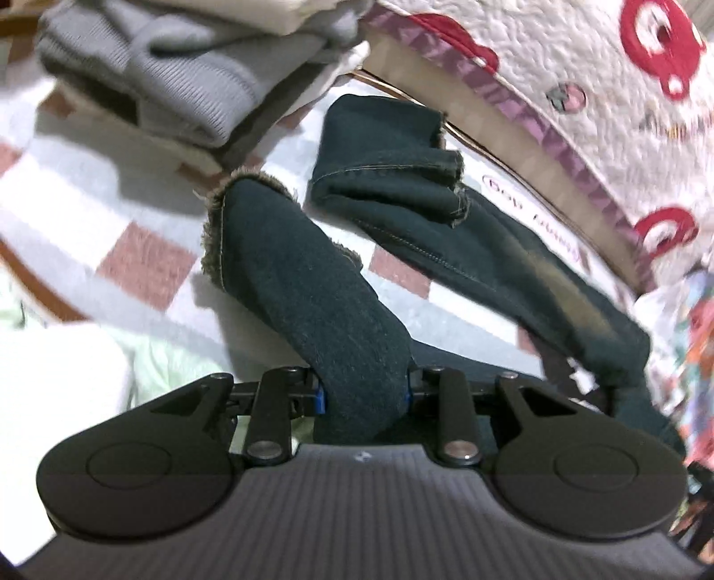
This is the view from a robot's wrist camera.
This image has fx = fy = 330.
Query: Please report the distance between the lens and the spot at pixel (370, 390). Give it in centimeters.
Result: 11.2
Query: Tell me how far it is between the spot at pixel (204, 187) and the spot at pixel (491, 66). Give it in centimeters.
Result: 50.9
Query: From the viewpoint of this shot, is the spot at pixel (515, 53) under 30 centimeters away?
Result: no
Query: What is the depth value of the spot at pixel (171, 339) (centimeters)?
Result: 18.5
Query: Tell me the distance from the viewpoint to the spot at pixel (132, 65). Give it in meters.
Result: 0.142
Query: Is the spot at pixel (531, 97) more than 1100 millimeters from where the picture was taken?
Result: no
